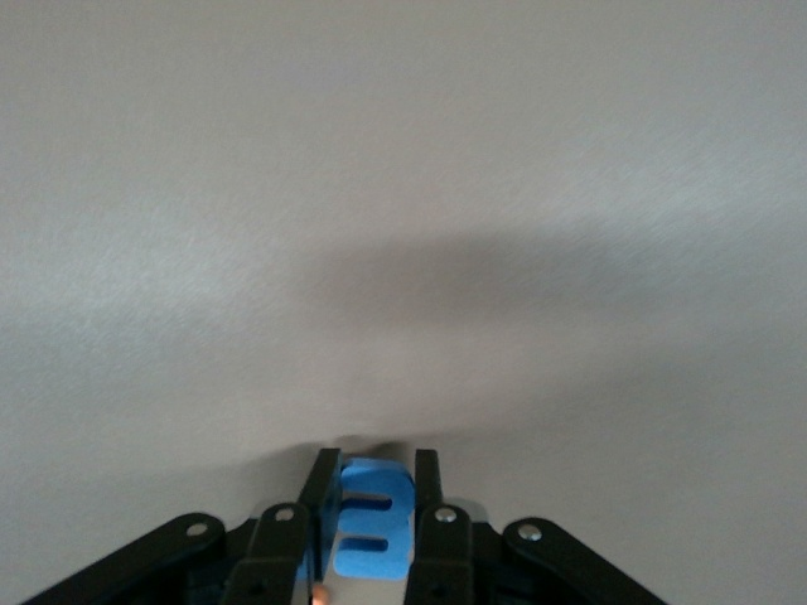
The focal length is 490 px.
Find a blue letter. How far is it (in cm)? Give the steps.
Location: (371, 519)
Opposite edges: (369, 579), (382, 460)
Apparent size = sqrt((382 - 369)**2 + (579 - 460)**2) = 120 px
Real size ~ 3.9 cm
Depth = focal length * real size / apparent size = 490 * 3.9 / 120 = 15.9 cm
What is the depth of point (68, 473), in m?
0.161
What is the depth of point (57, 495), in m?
0.162
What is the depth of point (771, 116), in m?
0.168
